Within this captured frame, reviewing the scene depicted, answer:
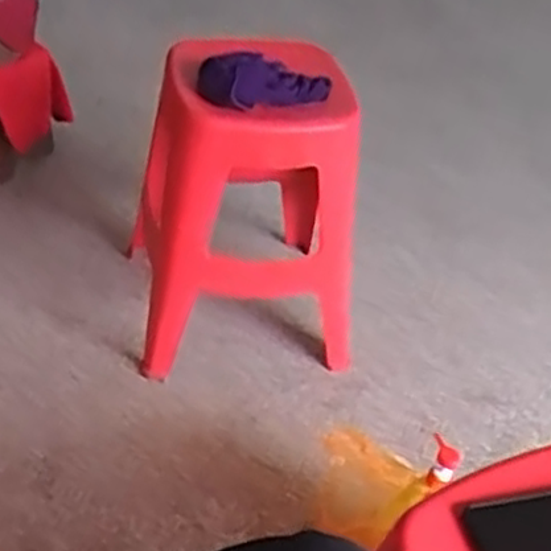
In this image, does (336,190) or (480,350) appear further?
(480,350)

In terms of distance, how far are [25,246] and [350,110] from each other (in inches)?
28.75

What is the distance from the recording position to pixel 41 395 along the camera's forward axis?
57.72 inches

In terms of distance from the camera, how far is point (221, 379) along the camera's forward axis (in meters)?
1.530

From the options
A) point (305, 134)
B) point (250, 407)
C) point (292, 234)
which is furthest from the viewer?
point (292, 234)

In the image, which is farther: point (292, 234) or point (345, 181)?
point (292, 234)

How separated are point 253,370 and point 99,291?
349 millimetres

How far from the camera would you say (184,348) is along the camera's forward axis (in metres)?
1.567

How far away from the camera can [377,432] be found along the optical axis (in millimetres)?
1484

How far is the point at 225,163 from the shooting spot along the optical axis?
136.0 cm

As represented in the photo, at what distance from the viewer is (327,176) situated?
1.348m

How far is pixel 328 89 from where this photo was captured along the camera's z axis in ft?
4.501

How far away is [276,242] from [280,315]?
26.2 cm

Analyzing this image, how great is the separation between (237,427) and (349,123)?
0.521m

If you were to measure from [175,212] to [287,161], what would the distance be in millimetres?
250

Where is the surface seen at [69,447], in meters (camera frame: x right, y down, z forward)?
(-0.330, 0.275, 1.390)

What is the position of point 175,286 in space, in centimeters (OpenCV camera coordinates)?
(-17.5, 1.8, 153.1)

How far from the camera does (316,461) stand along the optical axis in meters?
1.387

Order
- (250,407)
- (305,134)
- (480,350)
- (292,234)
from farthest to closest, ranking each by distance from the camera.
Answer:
(292,234)
(480,350)
(250,407)
(305,134)

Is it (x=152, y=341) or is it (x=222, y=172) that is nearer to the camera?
(x=222, y=172)

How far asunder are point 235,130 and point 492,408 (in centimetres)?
66.1

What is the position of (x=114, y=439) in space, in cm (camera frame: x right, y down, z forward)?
(-26.0, 26.4, 140.5)

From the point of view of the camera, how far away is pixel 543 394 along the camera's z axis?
62.10 inches
